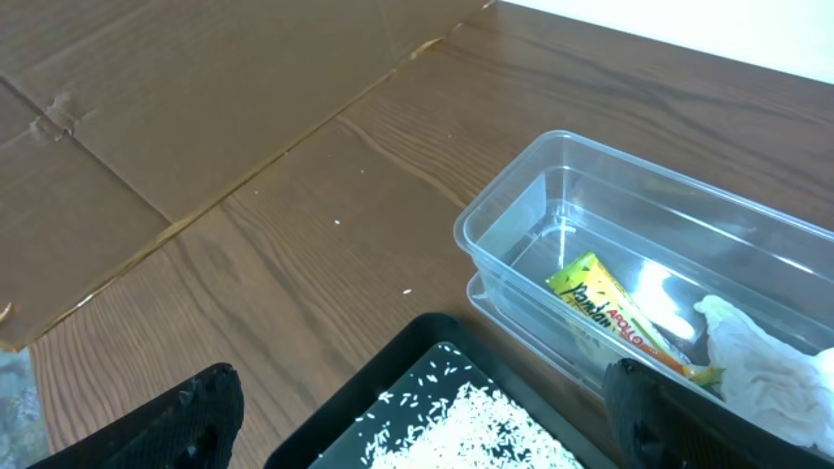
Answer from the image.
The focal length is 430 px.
how far left or right do the fingers have to go to be in line with the white tissue seen at (777, 379) -> right: 228 mm
Range to the white tissue seen at (777, 379)? -> approximately 266 mm
